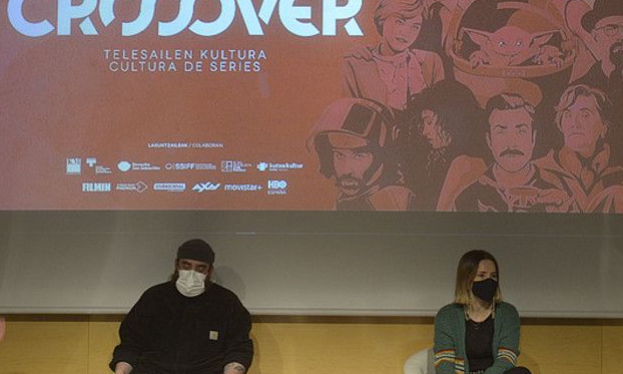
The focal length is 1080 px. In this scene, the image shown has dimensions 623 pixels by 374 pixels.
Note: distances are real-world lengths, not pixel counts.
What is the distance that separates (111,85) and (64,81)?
0.74ft

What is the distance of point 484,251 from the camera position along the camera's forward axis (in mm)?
4794

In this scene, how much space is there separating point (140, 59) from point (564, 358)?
2479 mm

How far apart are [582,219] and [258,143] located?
1.57 metres

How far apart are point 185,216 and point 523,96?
5.55 feet

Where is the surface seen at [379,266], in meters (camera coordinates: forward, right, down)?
(5.11, 0.32, 0.38)

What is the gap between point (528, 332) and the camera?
17.0 ft

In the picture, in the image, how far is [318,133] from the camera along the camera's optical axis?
5.15 metres

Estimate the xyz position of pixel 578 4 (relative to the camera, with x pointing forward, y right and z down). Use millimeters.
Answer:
(5176, 1259, -856)

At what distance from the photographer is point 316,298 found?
16.8 feet

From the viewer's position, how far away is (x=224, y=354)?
4.78 meters

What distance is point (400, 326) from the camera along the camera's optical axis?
17.0 feet

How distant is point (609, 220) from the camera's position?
5118 mm

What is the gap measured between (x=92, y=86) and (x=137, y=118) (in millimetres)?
266

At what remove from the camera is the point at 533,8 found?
5189 mm

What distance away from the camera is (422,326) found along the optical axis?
5.15m

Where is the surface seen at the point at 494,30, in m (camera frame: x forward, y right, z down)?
(5.19, 0.87, -0.74)

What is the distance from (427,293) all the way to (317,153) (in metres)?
0.84
